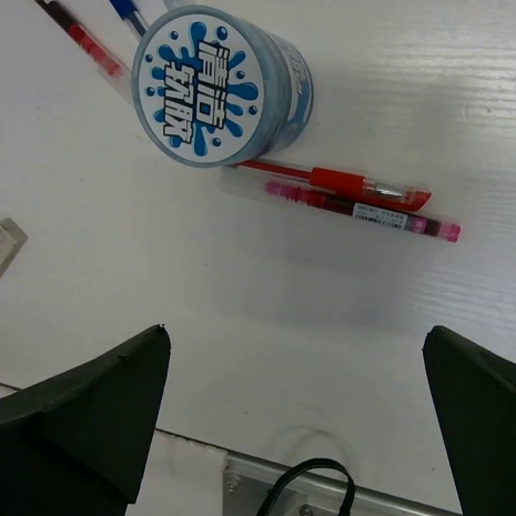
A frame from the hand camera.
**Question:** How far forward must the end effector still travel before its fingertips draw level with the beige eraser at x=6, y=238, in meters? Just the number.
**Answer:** 0.148

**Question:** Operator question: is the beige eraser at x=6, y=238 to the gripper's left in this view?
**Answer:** yep

